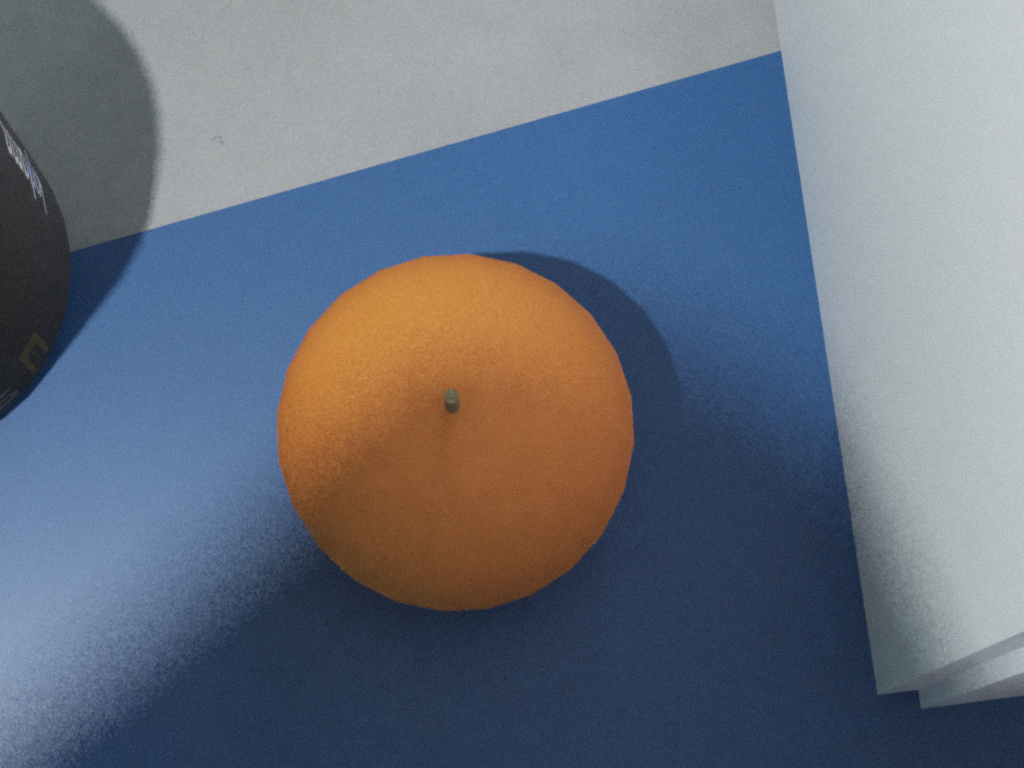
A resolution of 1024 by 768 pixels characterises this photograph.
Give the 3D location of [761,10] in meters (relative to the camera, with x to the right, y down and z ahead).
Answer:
(0.047, -0.071, 0.533)

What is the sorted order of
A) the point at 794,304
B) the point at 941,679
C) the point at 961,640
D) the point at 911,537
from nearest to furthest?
the point at 961,640 < the point at 911,537 < the point at 941,679 < the point at 794,304

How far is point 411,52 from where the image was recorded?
531mm

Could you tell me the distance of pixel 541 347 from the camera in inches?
18.40

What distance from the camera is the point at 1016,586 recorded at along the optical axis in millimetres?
368

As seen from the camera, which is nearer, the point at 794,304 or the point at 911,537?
the point at 911,537

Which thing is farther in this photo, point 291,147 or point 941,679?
point 291,147

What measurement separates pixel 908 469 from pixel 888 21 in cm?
7.5

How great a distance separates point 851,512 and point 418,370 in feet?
0.32

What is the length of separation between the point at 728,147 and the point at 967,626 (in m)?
0.15

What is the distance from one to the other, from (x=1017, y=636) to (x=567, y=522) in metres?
0.11

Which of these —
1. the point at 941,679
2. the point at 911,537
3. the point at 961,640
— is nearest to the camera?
the point at 961,640

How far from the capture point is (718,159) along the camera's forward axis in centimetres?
52.7

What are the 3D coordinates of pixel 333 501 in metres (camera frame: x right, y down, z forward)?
(-0.030, 0.020, 0.469)

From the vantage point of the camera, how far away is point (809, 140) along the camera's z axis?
508mm

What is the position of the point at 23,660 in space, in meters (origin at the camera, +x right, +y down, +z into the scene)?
(-0.089, 0.050, 0.511)

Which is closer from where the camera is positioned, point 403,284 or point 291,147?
point 403,284

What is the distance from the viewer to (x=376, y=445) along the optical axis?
18.20 inches

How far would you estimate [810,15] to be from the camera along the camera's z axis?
1.598 feet

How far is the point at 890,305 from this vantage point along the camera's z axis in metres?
0.44

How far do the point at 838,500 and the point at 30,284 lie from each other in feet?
0.50

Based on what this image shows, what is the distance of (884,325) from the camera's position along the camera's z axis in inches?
17.69

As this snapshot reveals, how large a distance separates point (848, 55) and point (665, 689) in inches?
4.98
